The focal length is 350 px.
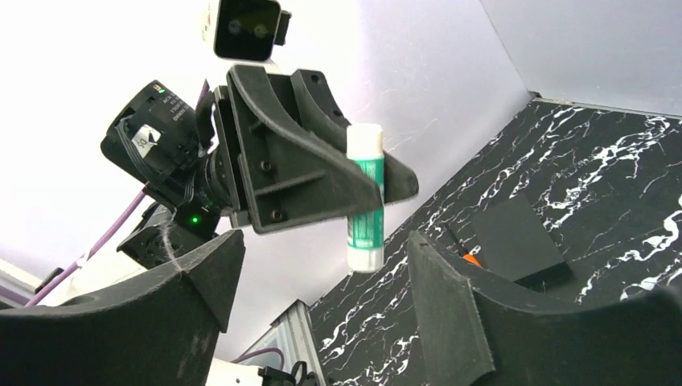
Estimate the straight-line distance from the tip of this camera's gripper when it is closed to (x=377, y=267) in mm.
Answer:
45

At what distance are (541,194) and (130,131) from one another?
603 millimetres

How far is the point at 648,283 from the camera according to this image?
1.336 feet

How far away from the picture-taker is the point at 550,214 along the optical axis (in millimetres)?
556

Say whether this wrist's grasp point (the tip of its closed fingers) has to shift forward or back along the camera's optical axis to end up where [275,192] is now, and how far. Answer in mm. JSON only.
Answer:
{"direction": "forward", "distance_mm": 54}

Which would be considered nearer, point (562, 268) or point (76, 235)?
point (562, 268)

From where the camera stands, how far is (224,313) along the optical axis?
0.124 meters

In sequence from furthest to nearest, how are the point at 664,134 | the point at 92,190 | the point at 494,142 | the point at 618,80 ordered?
the point at 494,142
the point at 92,190
the point at 618,80
the point at 664,134

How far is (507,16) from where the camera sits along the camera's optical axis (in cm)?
69.4

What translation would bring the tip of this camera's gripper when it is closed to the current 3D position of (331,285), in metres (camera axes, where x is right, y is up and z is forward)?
(-0.016, -0.192, 0.676)

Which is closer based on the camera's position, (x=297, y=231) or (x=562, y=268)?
(x=562, y=268)

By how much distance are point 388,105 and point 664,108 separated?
0.457 m

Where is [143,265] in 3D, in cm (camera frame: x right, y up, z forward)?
(-17.7, -6.2, 30.9)

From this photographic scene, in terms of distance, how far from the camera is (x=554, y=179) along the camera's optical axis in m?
0.594

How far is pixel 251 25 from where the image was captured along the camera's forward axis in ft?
0.734

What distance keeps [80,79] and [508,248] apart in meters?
0.750

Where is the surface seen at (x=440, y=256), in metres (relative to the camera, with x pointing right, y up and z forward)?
(0.030, -0.019, 0.107)

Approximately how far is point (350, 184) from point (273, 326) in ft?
2.547

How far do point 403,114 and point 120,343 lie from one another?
0.739 m

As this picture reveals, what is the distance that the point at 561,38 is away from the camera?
2.057 ft

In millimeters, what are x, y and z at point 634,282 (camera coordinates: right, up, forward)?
(355, -104, 418)

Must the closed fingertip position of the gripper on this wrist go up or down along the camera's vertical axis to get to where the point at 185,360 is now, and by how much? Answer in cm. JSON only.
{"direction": "down", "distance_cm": 2.6}

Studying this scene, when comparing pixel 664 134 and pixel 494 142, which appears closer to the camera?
pixel 664 134

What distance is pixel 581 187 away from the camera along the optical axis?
551 millimetres

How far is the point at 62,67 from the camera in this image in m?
0.566

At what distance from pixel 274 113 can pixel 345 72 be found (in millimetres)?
535

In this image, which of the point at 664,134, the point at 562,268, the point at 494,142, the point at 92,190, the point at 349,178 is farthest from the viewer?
the point at 494,142
